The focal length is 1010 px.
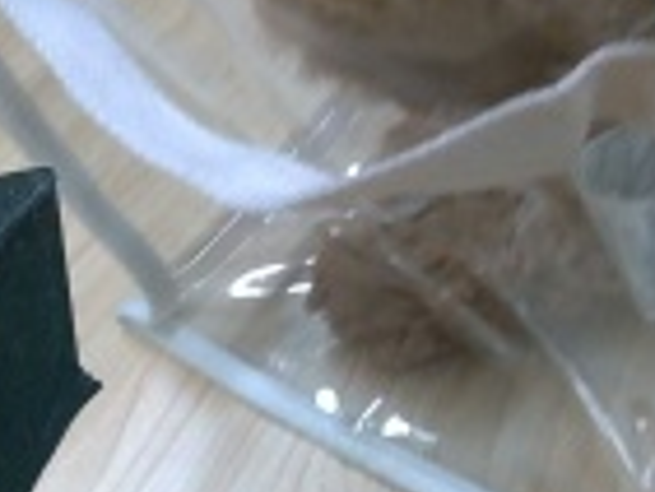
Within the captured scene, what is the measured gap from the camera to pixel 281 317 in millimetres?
341

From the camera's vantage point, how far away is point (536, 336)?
0.309 m

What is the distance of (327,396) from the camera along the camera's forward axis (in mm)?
319

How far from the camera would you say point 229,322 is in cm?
34.3

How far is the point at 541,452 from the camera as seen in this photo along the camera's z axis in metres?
0.295

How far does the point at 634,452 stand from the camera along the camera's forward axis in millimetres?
290

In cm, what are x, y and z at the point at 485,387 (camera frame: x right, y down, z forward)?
(5.0, 4.4, 31.1)

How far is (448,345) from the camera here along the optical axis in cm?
31.0

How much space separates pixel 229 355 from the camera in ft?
1.087

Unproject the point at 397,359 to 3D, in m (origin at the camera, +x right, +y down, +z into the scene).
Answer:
(0.022, 0.036, 0.313)

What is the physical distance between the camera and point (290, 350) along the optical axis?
1.091 feet
